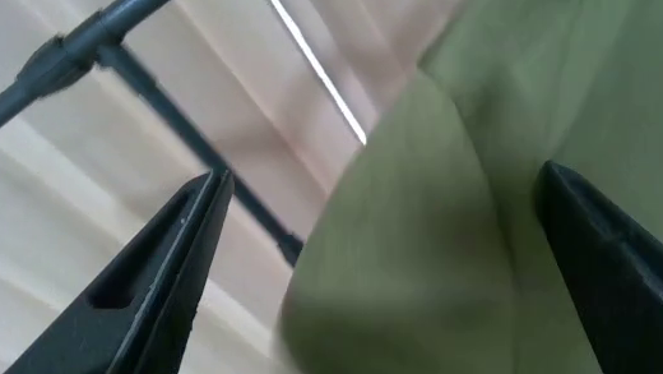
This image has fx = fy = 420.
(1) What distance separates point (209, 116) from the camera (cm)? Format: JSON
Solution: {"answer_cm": 58.9}
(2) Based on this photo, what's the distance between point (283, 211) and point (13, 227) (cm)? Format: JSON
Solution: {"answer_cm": 38.2}
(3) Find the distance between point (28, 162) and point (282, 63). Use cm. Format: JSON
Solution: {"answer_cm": 35.4}
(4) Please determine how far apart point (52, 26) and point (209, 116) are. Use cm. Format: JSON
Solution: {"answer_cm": 20.0}
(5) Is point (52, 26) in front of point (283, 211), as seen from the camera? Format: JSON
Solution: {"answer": true}
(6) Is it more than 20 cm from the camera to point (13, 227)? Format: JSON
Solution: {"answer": true}
